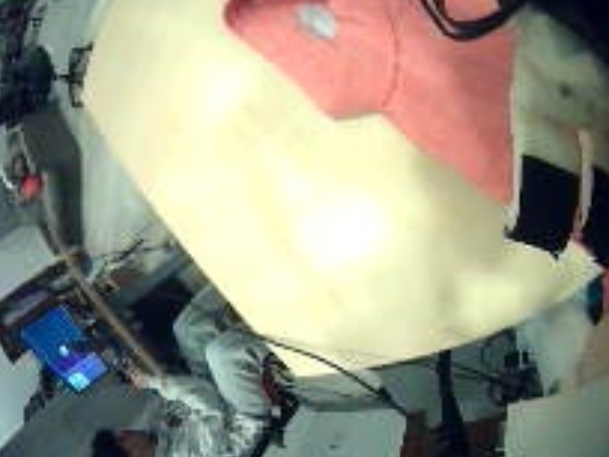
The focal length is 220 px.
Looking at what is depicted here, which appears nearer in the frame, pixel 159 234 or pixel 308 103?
pixel 308 103

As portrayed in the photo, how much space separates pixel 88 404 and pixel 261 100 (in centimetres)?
253.8

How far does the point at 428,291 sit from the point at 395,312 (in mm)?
47

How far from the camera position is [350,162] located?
0.21 metres

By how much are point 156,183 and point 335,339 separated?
0.37m

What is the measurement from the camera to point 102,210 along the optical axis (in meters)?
1.96

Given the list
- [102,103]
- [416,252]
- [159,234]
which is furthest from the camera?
[159,234]

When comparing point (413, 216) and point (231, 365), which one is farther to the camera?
point (231, 365)

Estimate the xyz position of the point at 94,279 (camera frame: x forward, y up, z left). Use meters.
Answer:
(0.652, -0.174, 0.857)

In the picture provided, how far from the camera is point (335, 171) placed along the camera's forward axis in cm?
21.8

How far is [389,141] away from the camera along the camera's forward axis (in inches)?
7.53

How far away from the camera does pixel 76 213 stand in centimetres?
227.9

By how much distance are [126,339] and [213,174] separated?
86.0 cm

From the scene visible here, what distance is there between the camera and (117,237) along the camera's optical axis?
202.2 cm

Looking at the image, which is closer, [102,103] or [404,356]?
[404,356]

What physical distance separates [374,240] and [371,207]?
0.03 m

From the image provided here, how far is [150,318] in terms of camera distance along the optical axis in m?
1.44

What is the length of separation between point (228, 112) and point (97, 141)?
7.980 ft

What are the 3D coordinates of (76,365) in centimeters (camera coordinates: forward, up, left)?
(87.9, -93.5, 164.7)

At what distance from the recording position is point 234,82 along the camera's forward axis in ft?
0.71

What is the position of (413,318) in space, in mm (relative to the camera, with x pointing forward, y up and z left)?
(240, -100, -132)

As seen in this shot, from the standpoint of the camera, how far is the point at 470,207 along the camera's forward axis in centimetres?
18.3

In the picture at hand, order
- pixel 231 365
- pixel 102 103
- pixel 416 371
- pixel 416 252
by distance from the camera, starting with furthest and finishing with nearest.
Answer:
1. pixel 231 365
2. pixel 416 371
3. pixel 102 103
4. pixel 416 252
